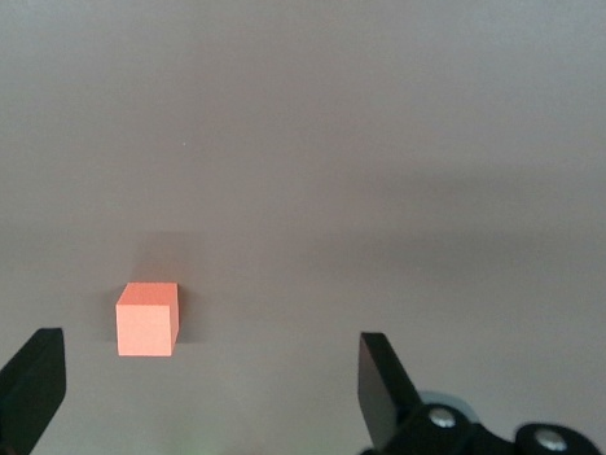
### width of the orange block at pixel (148,319) more than 4 cm?
yes

### which direction does the orange block at pixel (148,319) have to move sideways to be centered in the pic?
right

